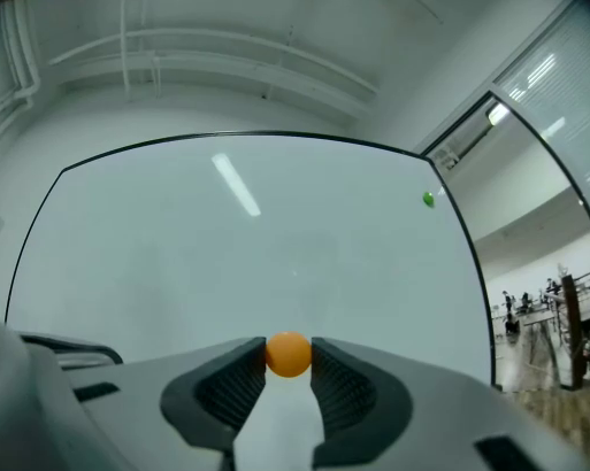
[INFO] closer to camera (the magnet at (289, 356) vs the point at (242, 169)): The magnet at (289, 356)
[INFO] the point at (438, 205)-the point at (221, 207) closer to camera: The point at (221, 207)
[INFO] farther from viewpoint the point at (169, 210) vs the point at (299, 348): The point at (169, 210)
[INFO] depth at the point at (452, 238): 11 inches
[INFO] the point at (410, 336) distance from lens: 8 inches
